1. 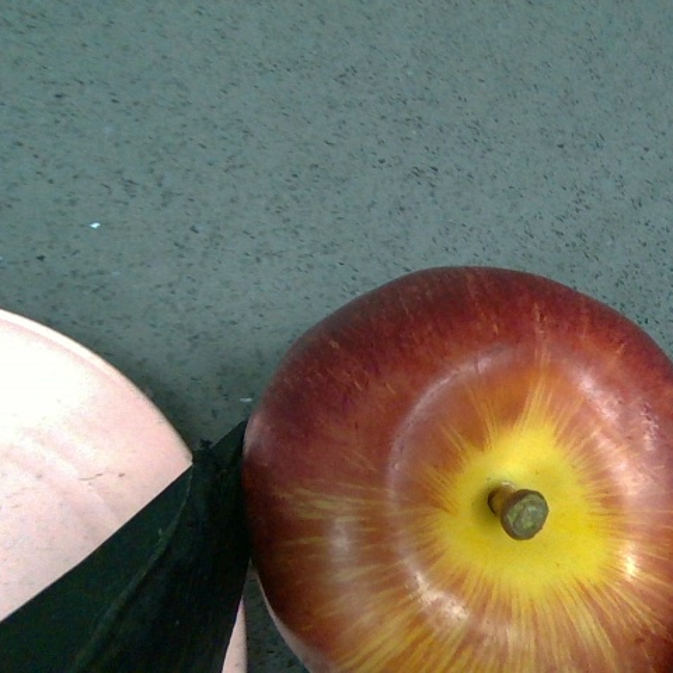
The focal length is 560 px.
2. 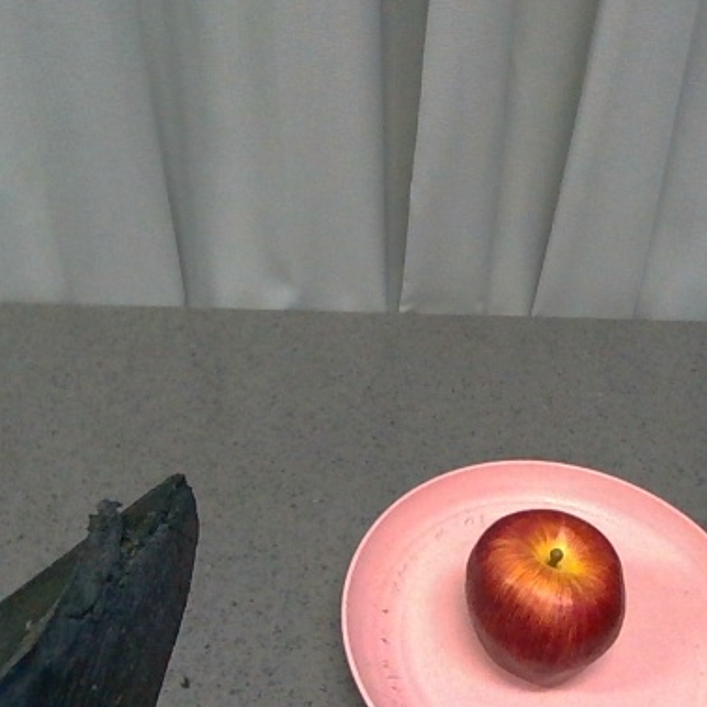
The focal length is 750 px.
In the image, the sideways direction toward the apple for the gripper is right.
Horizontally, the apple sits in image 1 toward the right.
